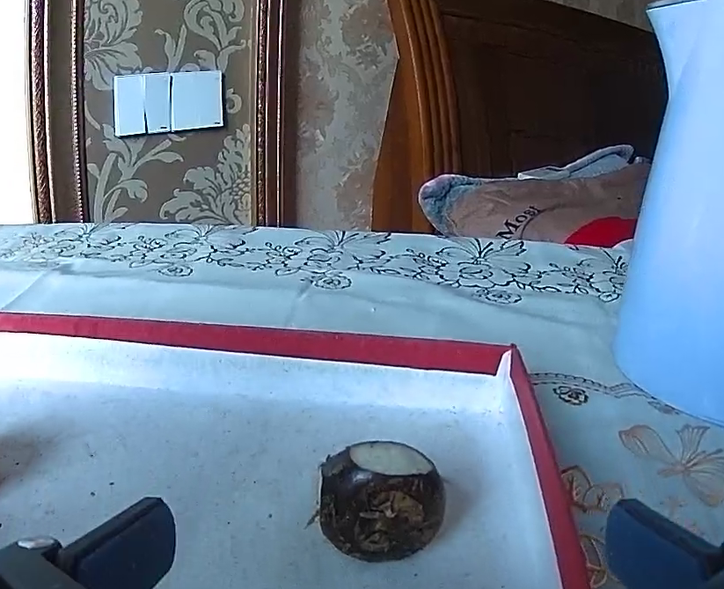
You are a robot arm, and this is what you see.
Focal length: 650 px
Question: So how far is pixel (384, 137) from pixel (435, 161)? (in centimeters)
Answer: about 12.1 centimeters

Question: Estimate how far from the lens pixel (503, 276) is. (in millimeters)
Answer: about 504 millimeters

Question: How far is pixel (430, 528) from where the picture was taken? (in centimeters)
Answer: about 20.7 centimeters

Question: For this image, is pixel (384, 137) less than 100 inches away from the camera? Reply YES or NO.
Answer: YES

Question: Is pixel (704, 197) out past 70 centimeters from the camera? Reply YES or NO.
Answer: NO

